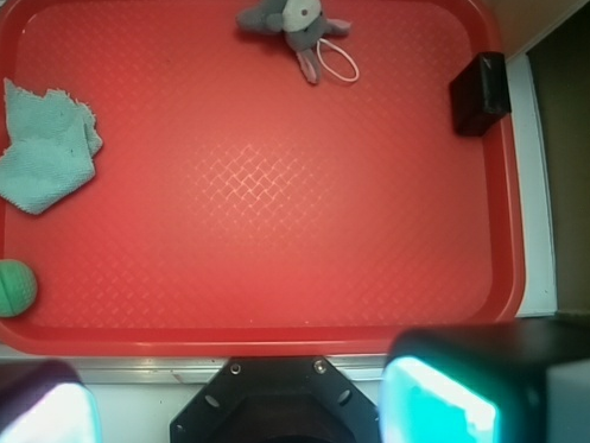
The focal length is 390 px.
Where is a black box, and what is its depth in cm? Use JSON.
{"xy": [481, 93], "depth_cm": 26.5}
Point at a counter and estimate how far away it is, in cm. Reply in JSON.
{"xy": [151, 415], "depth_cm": 28.4}
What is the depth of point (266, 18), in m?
0.28
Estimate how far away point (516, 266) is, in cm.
28.2
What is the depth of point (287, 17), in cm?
27.5
